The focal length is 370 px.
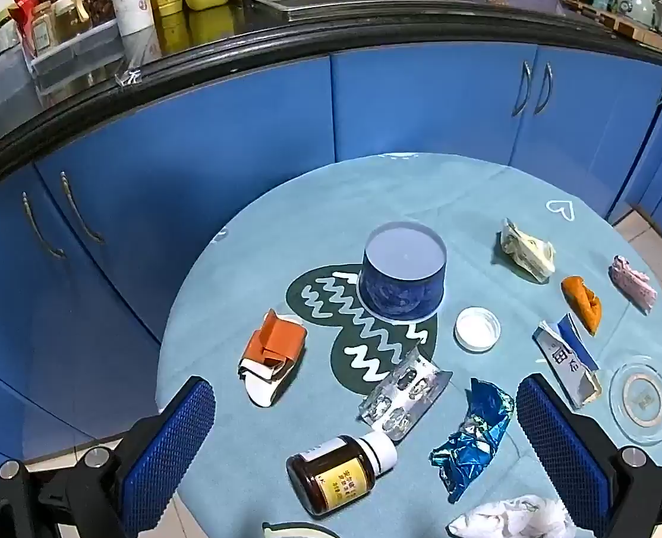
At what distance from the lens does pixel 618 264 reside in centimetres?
31.6

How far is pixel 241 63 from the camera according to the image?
35.3cm

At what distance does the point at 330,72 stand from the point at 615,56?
2.220 ft

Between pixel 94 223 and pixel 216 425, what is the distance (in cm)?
31.2

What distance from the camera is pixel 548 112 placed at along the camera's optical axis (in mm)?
588

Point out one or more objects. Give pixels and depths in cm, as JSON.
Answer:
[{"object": "torn orange box", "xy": [271, 360], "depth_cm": 28.2}, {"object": "teal cloth", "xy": [485, 185], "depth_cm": 44.6}, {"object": "crumpled blue foil wrapper", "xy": [470, 440], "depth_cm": 22.7}, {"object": "brown pill bottle", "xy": [337, 473], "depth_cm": 20.1}, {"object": "white lid", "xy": [479, 329], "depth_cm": 30.5}, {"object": "blister pack", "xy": [404, 393], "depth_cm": 27.7}]

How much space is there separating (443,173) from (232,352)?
0.347 meters

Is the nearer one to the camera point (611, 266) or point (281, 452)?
point (281, 452)

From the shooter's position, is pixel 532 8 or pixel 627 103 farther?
pixel 627 103

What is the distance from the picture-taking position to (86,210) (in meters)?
0.386

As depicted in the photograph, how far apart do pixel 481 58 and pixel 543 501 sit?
559 millimetres

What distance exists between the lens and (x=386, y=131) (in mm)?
502

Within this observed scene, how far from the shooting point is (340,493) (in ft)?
0.646

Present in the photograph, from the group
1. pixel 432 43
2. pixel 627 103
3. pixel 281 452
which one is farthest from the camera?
pixel 627 103

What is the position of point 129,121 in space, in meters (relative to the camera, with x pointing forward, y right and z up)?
(0.340, -0.227, 0.163)

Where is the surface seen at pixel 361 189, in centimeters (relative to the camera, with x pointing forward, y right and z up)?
(45.0, 3.6, 9.9)

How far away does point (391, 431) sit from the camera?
0.839ft

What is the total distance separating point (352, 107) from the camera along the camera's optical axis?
1.485 feet
